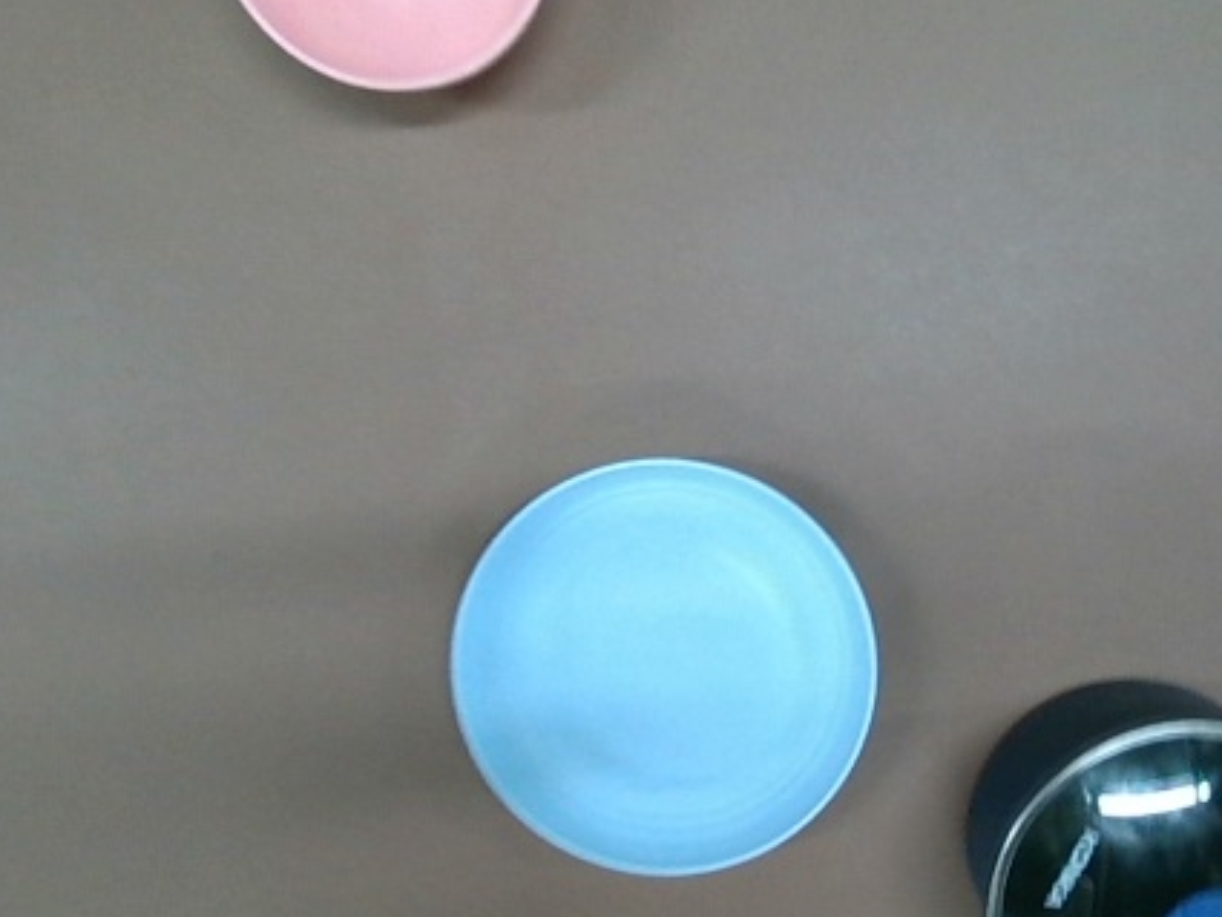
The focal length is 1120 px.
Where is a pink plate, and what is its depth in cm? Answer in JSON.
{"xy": [380, 7], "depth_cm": 48.4}
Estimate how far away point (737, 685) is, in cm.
55.0
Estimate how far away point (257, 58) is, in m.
0.49
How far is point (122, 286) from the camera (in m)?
0.51
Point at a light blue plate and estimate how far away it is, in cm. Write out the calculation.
Location: (662, 662)
Endpoints: (452, 668), (875, 668)
Span in pixels = 875 - 452 = 423 px
True span ≈ 20.0 cm
Distance = focal length · true span / span in pixels = 1120 · 20.0 / 423 = 53.0 cm
